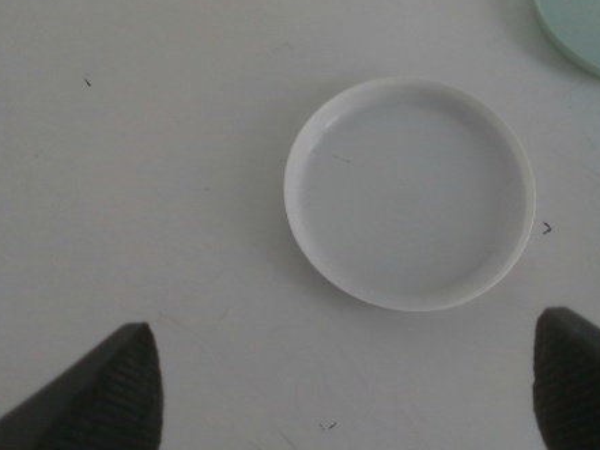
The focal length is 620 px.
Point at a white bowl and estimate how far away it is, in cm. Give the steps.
Pixel: (408, 182)
Opposite edges: (285, 195), (534, 195)
Apparent span = 534 - 285 = 249 px
Real span ≈ 18.3 cm
Depth = focal length · real span / apparent span = 620 · 18.3 / 249 = 45.6 cm
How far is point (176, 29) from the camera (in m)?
0.56
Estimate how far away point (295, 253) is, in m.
0.46
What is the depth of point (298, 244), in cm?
44.0
